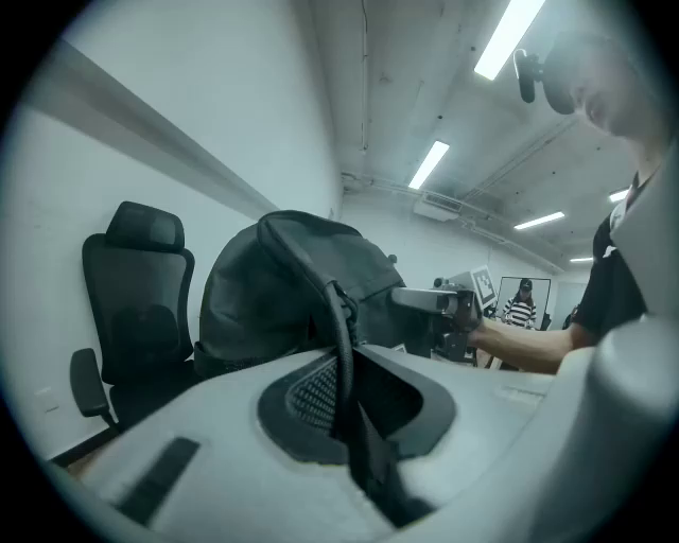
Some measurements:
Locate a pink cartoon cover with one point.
I can't find the pink cartoon cover in this picture.
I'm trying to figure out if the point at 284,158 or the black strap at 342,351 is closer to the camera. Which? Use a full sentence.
Looking at the point at 284,158 and the black strap at 342,351, the camera sits closer to the black strap at 342,351.
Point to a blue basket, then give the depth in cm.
I don't see the blue basket anywhere in the frame.
